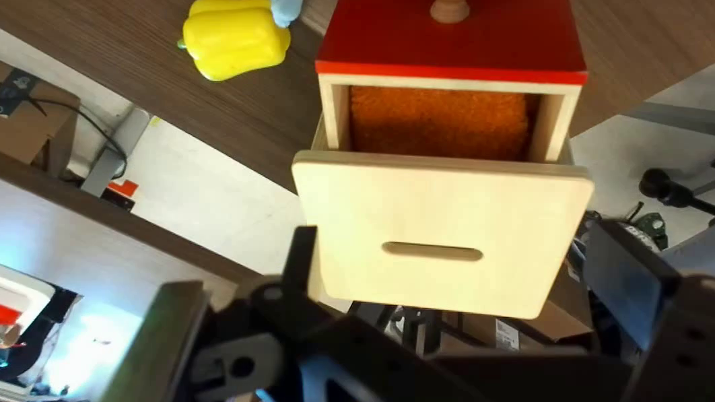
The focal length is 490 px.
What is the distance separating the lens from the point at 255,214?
1.715 m

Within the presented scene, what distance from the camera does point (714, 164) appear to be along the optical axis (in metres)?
1.159

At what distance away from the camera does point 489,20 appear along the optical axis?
9.10 inches

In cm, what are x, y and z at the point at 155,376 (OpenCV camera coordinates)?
(-3.6, 3.1, 8.9)

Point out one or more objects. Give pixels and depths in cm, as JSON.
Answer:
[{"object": "yellow pepper", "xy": [235, 42], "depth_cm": 29.1}, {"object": "open drawer", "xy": [450, 44], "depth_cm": 22.1}]

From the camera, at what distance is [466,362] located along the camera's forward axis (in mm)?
94

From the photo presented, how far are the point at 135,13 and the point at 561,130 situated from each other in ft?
0.938

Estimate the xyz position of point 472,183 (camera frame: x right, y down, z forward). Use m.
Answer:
(0.056, -0.009, 0.239)

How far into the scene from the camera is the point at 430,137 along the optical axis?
26.0 centimetres

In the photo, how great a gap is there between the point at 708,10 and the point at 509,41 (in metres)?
0.132

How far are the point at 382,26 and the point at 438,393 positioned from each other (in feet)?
0.644

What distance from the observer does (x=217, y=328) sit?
4.40 inches

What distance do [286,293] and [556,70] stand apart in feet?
0.497

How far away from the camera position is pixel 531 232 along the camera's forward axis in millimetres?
260

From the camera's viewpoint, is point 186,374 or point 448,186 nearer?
point 186,374

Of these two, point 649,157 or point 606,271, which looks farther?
point 649,157

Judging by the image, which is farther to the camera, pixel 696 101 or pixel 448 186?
pixel 696 101

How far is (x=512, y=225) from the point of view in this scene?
0.258 meters
